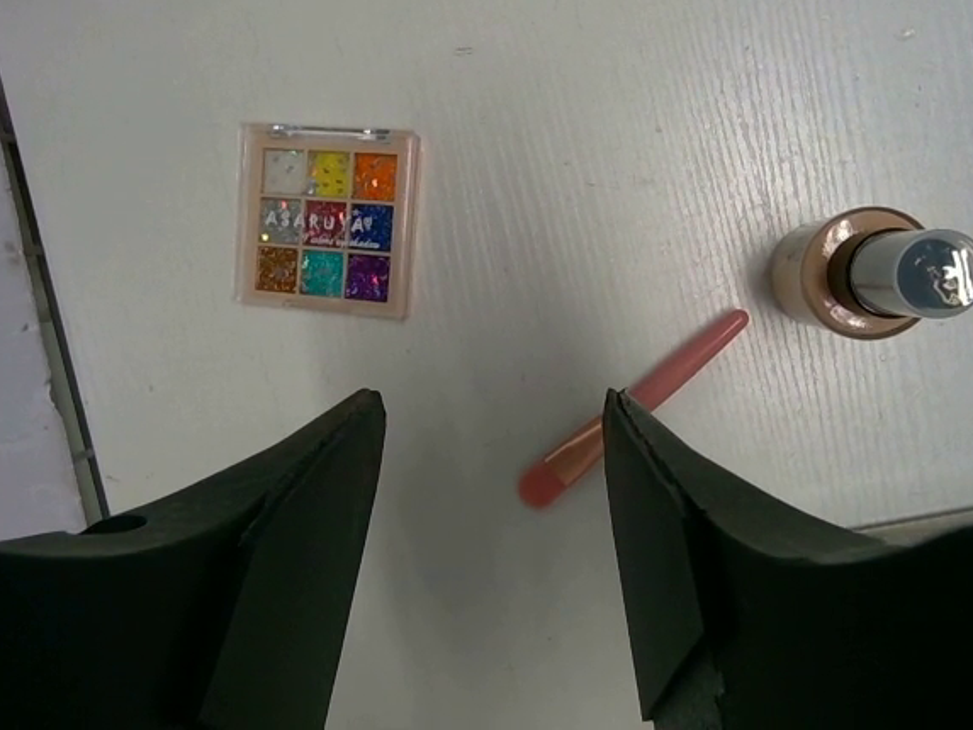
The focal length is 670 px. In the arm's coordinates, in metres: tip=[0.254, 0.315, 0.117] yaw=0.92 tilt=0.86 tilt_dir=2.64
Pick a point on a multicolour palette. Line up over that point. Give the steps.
Multicolour palette: pixel (328, 190)
Spot straight below the gripper: (550, 366)
Offset right in the image: about -0.088 m
Offset up in the image: about 0.066 m
Image right, in the arm's axes = (cos(yaw), sin(yaw)) = (cos(0.92), sin(0.92)) = (0.606, 0.796)
Image up, in the arm's axes = (-sin(yaw), cos(yaw)) = (-0.796, 0.606)
Move = offset right * image right + offset up * image up = -0.088 * (0.606, 0.796) + 0.066 * (-0.796, 0.606) = (-0.106, -0.030) m
New position = tip + move = (0.254, 0.315) + (-0.106, -0.030) = (0.148, 0.285) m
Length of the move = sqrt((-0.106)^2 + (-0.030)^2) = 0.110 m
Lined up before moving (within 0.02 m)? 0.110 >= 0.02, so no
